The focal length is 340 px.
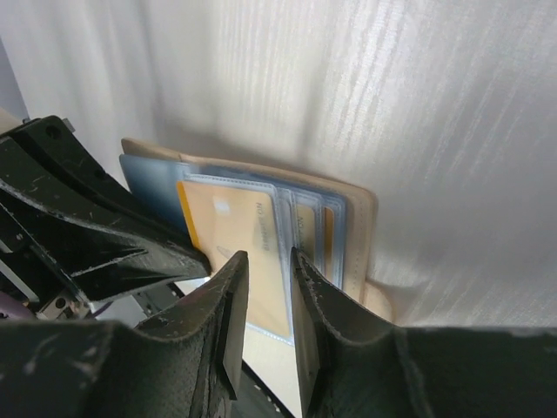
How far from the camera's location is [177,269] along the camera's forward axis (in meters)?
0.19

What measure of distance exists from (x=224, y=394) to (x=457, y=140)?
3.66 inches

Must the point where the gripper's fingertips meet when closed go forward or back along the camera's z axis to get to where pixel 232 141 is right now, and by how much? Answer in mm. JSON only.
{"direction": "forward", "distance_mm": 26}

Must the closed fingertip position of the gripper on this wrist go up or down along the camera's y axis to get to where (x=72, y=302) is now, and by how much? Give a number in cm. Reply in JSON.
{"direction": "down", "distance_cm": 3.5}

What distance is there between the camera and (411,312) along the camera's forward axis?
0.435 feet

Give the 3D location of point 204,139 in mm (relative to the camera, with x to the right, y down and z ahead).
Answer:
(-42, -41, 194)

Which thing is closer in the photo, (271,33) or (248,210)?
(271,33)

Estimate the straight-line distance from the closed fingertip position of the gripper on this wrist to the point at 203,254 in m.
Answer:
0.05

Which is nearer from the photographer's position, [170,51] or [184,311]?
[184,311]

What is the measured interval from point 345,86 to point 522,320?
0.09 meters

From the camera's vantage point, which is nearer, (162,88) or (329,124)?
(329,124)

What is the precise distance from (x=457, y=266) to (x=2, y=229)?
0.20m

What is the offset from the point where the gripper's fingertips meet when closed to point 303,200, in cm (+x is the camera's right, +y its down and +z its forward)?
(1.4, -2.5, -1.1)

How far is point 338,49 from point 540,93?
0.06m

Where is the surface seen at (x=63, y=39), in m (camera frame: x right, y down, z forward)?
(-0.189, -0.152, 0.297)

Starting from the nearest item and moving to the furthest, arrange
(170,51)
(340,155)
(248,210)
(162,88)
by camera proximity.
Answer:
(340,155), (248,210), (170,51), (162,88)

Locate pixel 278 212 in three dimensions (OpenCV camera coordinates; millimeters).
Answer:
(0, 0, 146)

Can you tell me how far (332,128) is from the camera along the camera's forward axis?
12.7cm

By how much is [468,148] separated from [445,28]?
3.3 cm

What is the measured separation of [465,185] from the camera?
0.10 metres

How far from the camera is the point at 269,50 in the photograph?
0.13 meters

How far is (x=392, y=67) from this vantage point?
102 mm

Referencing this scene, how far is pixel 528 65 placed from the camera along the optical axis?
0.08m

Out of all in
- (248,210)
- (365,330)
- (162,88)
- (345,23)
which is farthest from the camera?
(162,88)

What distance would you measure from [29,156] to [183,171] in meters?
0.08

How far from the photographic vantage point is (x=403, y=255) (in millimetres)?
125

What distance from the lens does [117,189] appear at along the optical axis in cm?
19.3
